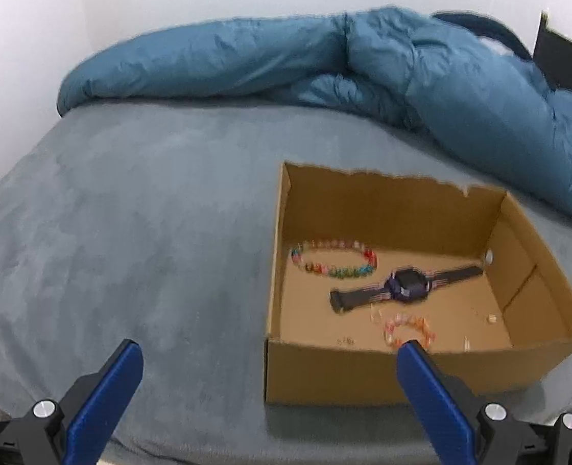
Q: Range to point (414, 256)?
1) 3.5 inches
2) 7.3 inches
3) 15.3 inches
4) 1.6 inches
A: 3
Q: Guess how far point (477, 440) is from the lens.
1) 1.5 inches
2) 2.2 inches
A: 2
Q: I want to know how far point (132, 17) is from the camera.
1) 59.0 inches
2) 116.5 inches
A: 1
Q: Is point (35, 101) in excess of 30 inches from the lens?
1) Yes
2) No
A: 1
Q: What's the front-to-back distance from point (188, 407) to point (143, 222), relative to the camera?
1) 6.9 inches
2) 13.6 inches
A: 1
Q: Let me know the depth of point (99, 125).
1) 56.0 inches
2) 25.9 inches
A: 2
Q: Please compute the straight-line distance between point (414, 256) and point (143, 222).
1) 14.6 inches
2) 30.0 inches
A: 1
